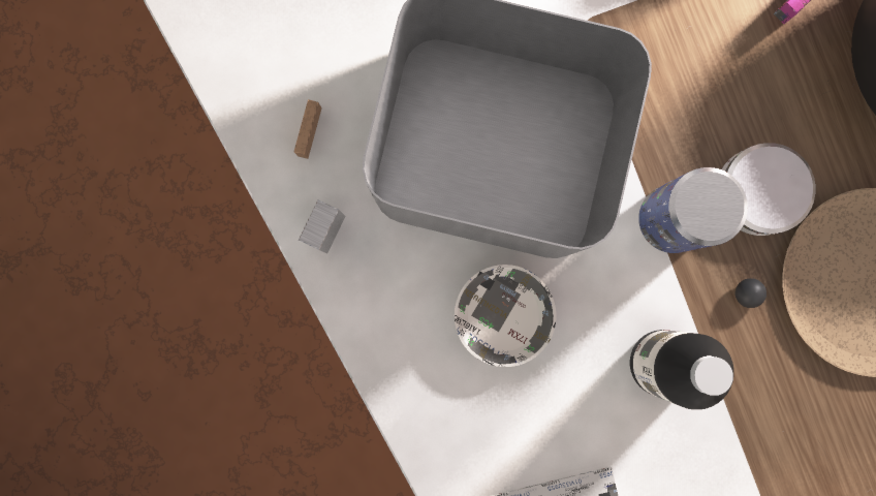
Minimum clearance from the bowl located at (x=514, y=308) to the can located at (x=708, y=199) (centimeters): 10.7 centimeters
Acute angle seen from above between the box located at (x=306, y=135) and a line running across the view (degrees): 75 deg
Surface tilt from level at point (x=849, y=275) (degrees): 0 deg
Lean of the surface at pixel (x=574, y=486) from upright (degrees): 90 deg
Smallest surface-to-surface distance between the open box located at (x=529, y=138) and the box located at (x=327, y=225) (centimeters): 3.2 centimeters
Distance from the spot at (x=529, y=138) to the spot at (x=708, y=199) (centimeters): 19.5 centimeters
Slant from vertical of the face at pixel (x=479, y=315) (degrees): 90 deg
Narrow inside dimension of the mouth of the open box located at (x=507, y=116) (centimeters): 18.1 centimeters
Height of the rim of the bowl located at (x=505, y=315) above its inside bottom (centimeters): 2.1 centimeters
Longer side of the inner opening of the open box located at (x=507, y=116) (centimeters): 20.7 centimeters
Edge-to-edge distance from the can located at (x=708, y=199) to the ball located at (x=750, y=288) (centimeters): 5.3 centimeters
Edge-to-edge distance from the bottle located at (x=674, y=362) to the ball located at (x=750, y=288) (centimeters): 5.9 centimeters
